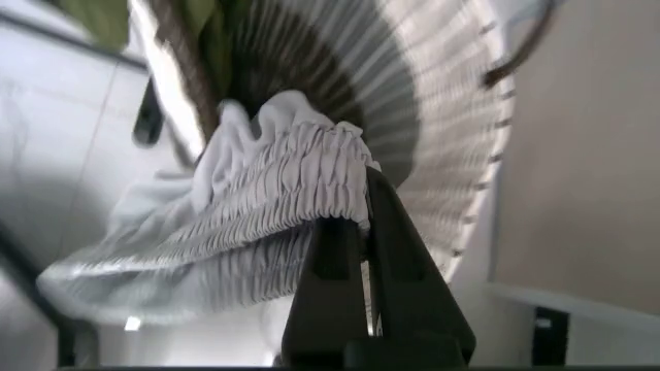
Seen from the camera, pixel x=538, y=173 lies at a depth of 85.1 centimeters.
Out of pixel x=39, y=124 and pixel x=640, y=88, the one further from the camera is pixel x=640, y=88.
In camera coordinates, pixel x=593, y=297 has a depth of 70.3 centimeters.
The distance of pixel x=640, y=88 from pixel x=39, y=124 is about 117.6 centimeters.
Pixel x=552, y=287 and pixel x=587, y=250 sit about 11.4 centimeters from each other.
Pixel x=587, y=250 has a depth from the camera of 72.9 centimeters.
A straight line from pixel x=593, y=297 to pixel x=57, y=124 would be 109.4 centimeters long.
